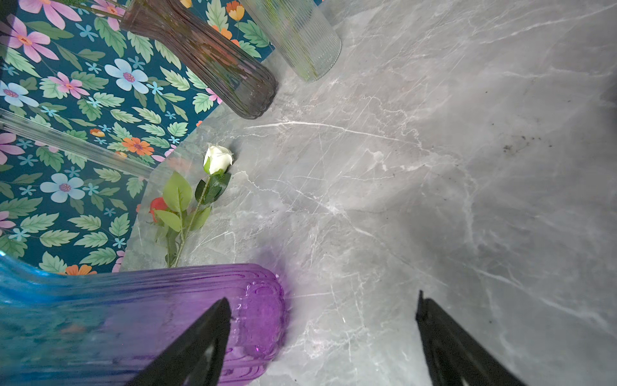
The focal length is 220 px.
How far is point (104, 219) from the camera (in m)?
0.703
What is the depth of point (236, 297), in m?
0.197
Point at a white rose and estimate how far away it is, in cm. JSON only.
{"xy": [219, 154], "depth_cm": 40.1}
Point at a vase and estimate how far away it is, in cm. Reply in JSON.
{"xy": [236, 77], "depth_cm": 36.7}
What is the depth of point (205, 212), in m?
0.418
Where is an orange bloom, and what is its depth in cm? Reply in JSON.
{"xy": [138, 146], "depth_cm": 74.3}
